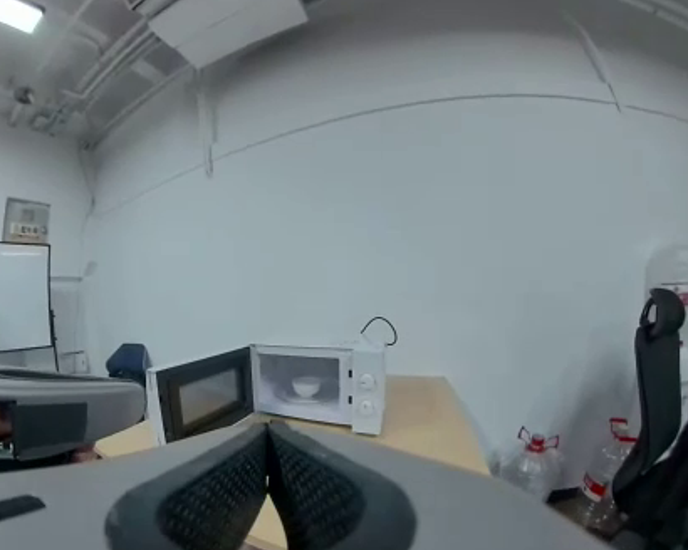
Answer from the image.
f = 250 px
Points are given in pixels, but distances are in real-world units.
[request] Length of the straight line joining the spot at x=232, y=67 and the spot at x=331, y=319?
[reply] 199.0 cm.
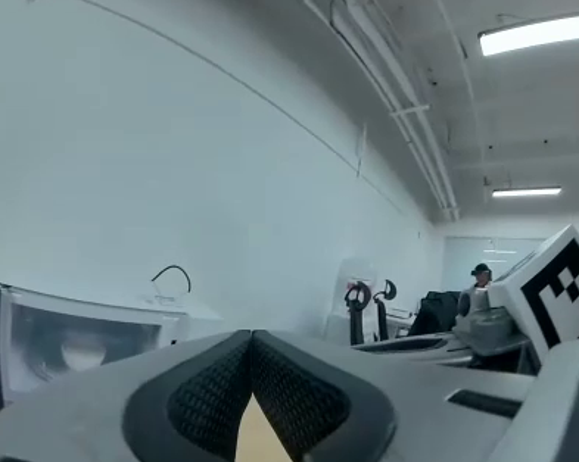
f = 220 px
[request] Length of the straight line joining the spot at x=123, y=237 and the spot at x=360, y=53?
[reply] 193.8 cm.
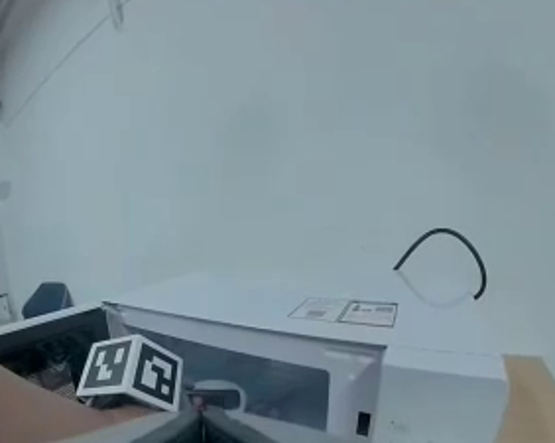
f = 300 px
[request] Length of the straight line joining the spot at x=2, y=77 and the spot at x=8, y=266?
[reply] 161.6 cm.
